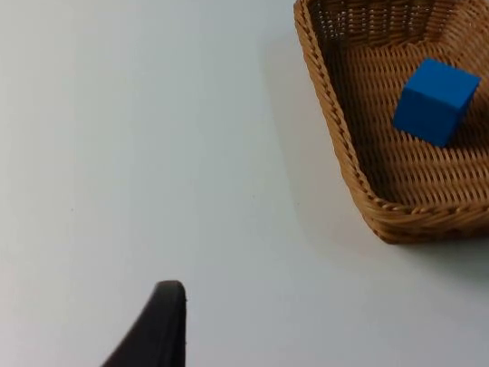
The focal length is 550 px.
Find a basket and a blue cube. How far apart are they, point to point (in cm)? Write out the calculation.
Basket: at (326, 86), depth ≈ 51.6 cm
Blue cube: at (436, 100), depth ≈ 49.3 cm
Gap across the image ≈ 9.2 cm
Depth gap = 51.6 - 49.3 = 2.3 cm
Straight-line distance = √(gap across the image² + depth gap²) = √(9.2² + 2.3²) = 9.5 cm
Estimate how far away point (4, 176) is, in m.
0.530
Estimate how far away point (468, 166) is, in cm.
50.7
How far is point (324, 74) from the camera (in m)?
0.523
